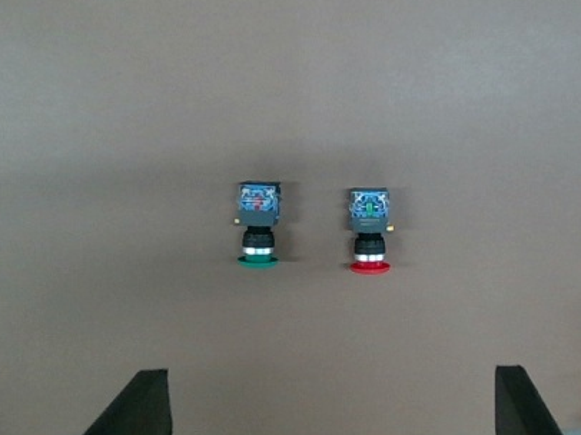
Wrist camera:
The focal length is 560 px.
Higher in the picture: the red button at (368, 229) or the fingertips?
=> In the picture, the red button at (368, 229) appears higher than the fingertips.
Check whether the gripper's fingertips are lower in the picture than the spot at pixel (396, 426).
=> No.
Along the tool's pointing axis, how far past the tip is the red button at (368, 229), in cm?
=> I'd say 34.0 centimeters.
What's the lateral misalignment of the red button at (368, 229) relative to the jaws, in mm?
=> That's 13 millimeters right.
